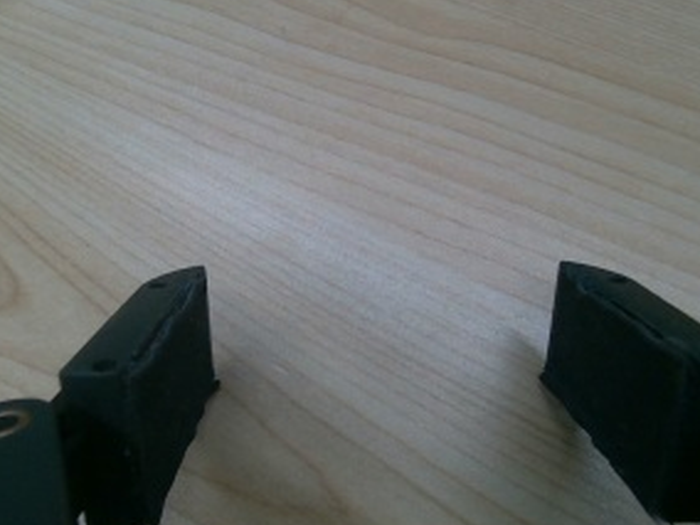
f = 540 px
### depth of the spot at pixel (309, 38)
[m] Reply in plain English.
Looking through the camera, the spot at pixel (309, 38) is about 0.16 metres away.

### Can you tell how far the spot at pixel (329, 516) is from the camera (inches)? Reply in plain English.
The spot at pixel (329, 516) lies at roughly 4 inches from the camera.

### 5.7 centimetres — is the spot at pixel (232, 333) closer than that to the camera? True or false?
false

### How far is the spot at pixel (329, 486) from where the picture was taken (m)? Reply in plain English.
Seen from the camera, the spot at pixel (329, 486) lies at a depth of 0.10 metres.

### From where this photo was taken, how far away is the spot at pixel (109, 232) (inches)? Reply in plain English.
Seen from the camera, the spot at pixel (109, 232) lies at a depth of 5 inches.

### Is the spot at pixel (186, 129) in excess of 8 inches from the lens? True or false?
false

